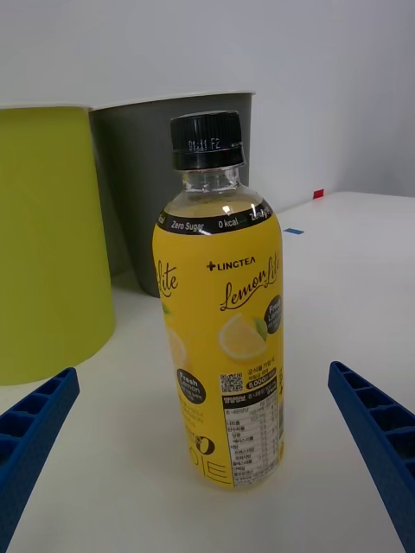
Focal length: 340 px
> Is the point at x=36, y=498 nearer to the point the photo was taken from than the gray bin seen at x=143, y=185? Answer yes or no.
Yes
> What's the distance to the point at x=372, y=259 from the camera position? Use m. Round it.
Around 0.48 m.
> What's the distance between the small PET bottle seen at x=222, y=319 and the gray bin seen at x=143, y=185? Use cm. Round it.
Around 26 cm, point to point.
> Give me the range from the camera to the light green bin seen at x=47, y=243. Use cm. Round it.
It's about 28 cm away.
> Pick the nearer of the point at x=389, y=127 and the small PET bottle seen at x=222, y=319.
The small PET bottle seen at x=222, y=319, it seems.
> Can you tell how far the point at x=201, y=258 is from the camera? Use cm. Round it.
14 cm.
